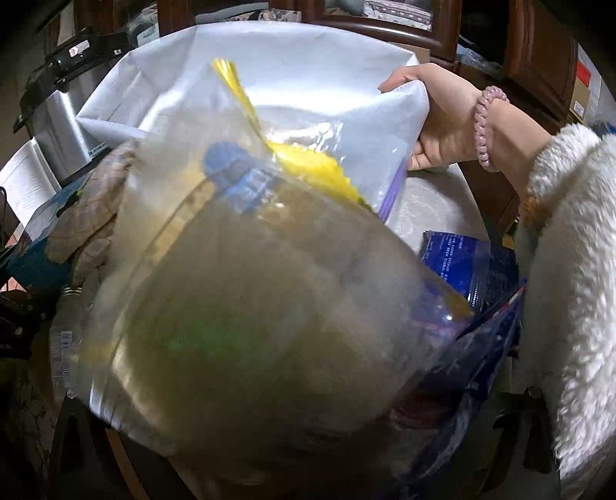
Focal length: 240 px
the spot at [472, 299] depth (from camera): 98 mm
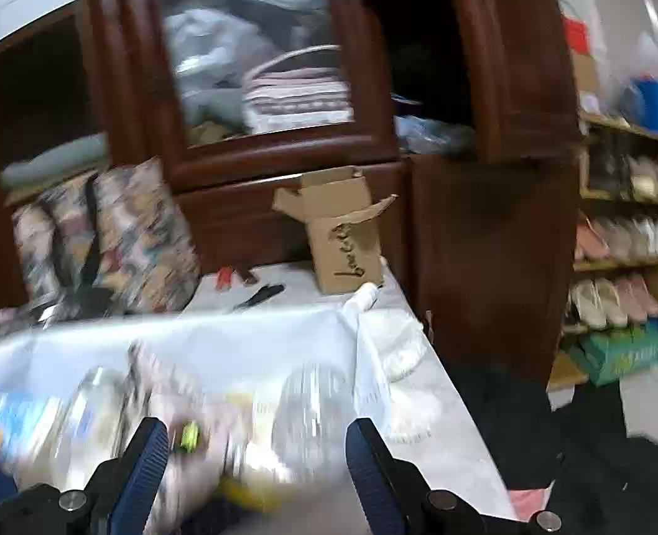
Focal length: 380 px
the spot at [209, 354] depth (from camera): 237 mm
